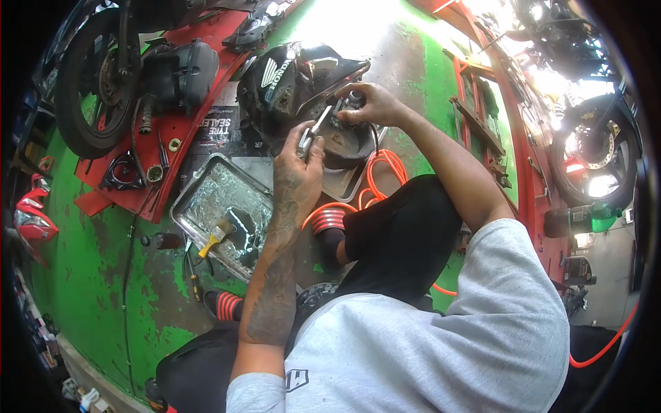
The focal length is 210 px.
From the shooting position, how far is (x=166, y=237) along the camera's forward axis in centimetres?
52.6

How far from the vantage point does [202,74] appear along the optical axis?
18.16 inches

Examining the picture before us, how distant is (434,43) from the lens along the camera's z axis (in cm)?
117.6

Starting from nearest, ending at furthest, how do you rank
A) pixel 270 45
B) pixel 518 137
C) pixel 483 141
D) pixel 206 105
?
1. pixel 518 137
2. pixel 206 105
3. pixel 270 45
4. pixel 483 141

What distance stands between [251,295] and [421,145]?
1.232 ft

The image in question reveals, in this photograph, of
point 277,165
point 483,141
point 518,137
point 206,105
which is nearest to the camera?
point 277,165

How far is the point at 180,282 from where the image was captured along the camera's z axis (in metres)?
0.58

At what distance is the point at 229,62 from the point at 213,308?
2.874 ft

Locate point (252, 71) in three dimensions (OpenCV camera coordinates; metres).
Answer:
(-0.204, -0.367, 0.453)

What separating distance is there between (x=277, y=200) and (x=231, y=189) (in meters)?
0.46

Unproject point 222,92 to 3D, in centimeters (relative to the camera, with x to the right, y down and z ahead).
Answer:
(-44.1, -48.7, 70.5)

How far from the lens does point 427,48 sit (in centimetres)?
111.7

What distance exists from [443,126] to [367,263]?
3.190 feet

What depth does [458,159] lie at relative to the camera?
0.28 meters

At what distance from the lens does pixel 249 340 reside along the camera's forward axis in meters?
0.28

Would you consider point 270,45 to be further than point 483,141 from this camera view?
No

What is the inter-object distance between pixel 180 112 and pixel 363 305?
0.69 meters

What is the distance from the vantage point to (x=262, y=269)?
0.968 feet

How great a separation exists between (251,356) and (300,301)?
331 mm

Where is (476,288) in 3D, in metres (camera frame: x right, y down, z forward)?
(0.168, 0.091, 0.184)

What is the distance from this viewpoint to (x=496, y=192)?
0.24 m

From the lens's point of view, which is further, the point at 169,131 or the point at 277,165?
the point at 169,131

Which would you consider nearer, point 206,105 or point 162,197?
point 162,197
